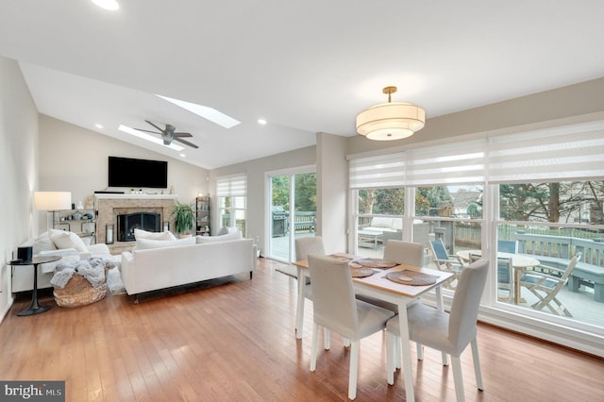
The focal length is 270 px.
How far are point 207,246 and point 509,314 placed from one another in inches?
156

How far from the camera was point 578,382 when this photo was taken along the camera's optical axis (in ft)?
6.98

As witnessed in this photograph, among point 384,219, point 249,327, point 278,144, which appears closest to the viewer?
point 249,327

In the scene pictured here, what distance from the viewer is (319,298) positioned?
2223 millimetres

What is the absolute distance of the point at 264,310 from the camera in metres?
3.47

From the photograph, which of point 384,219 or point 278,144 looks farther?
point 278,144

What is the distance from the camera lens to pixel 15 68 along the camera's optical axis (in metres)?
4.07

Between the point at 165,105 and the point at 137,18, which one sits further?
the point at 165,105

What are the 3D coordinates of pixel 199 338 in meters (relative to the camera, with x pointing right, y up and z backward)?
(-1.04, -1.39, -2.78)

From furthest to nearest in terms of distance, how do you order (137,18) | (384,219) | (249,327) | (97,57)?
(384,219) → (249,327) → (97,57) → (137,18)

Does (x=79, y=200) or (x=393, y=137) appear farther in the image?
(x=79, y=200)

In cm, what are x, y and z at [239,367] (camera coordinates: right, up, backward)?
(-52, -139, -229)

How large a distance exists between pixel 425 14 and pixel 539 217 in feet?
8.07

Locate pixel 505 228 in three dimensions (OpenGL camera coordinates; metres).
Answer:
(2.29, -0.31, -3.10)

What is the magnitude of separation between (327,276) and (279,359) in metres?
0.98

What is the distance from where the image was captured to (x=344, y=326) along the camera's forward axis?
205cm

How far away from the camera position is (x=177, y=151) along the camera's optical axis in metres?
7.67

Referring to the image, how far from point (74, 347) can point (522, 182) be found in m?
4.72

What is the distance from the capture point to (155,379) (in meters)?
2.14

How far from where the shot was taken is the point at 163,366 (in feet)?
7.57

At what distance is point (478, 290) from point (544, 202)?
169 cm

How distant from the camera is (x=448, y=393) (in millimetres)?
1998

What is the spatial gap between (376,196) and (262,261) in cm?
310
